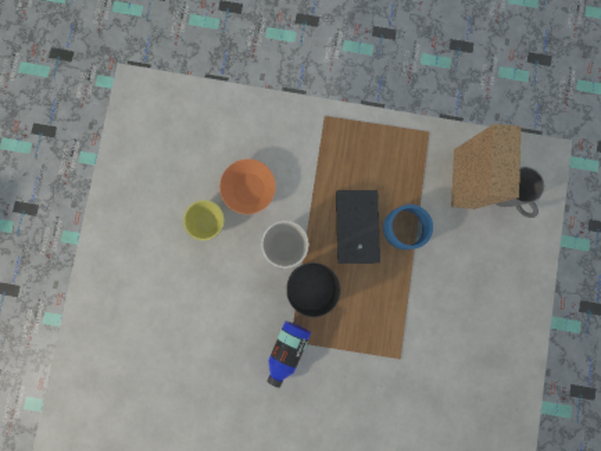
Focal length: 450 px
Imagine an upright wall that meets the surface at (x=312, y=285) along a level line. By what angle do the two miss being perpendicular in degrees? 0
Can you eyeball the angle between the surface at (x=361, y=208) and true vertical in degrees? 89
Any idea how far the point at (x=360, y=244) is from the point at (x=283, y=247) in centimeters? 15.9
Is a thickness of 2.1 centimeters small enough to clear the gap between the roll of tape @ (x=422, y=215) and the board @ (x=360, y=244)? No.
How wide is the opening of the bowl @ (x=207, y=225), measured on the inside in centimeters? 7.5
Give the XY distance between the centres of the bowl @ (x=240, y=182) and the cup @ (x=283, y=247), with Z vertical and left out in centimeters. 14.4
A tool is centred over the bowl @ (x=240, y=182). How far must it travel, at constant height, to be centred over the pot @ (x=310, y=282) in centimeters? 24.6
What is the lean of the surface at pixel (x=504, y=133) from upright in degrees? 90
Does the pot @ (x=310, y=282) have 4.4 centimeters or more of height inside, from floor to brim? Yes.
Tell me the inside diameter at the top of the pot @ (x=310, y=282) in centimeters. 9.9
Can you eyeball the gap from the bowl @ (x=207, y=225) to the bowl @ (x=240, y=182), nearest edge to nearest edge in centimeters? 1.5
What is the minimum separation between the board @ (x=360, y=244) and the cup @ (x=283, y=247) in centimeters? 7.6
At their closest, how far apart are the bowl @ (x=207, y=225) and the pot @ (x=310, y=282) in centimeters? 16.7
